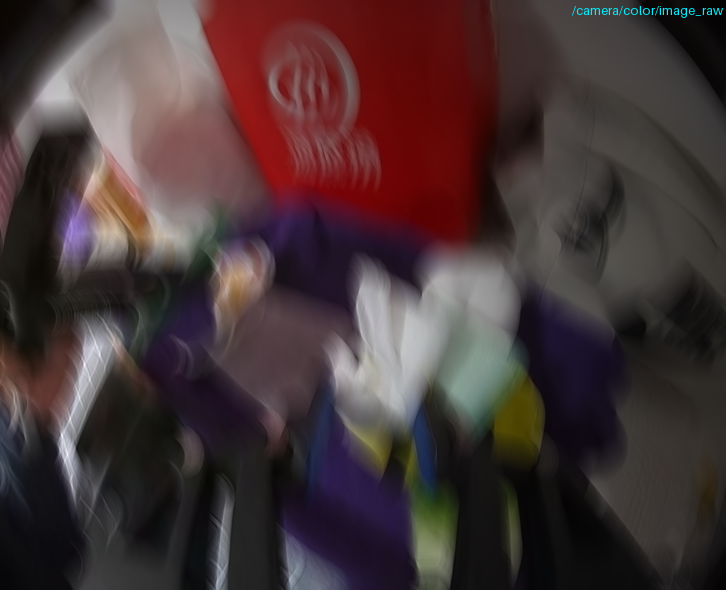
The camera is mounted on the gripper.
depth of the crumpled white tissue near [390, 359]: 5in.
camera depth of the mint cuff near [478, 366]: 4in.
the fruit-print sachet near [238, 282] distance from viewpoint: 9in.
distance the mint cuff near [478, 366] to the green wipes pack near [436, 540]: 3in.
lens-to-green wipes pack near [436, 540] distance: 4in.
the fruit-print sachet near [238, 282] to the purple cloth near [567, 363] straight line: 11in.
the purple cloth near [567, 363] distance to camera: 6in.
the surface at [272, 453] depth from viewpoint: 3in.
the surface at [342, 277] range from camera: 9in.
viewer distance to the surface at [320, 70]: 5in.
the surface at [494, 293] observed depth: 5in.
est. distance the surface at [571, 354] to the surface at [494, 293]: 3in.
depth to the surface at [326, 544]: 5in.
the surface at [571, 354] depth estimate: 6in.
